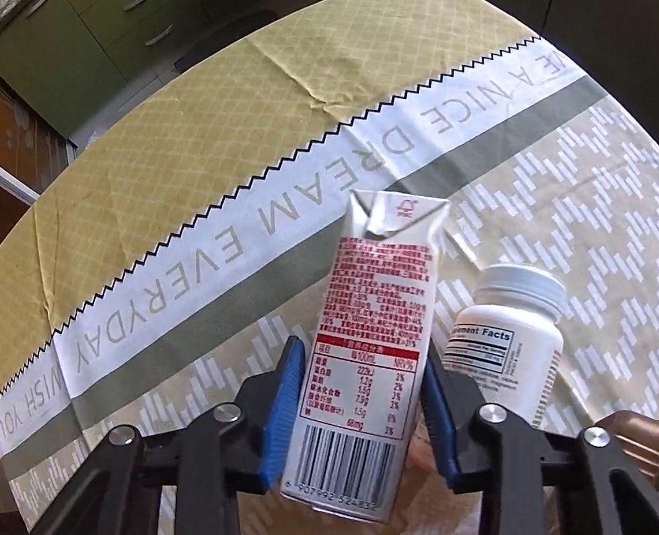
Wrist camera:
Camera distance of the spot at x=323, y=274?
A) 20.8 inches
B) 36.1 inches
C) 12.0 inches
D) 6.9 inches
D
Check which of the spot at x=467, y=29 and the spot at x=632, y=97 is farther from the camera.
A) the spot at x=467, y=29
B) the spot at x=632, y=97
B
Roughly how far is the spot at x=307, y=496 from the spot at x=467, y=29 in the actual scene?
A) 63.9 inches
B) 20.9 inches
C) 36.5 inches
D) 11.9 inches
D
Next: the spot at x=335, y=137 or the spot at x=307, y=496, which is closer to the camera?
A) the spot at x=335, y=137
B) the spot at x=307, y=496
B
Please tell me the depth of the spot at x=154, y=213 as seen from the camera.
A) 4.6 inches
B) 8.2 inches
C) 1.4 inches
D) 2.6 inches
B
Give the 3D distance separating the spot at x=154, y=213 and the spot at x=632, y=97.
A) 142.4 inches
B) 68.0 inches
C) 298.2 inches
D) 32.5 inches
D
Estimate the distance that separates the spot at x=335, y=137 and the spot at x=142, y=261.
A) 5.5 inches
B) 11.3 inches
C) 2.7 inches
A
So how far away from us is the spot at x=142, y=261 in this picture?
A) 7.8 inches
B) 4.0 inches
A
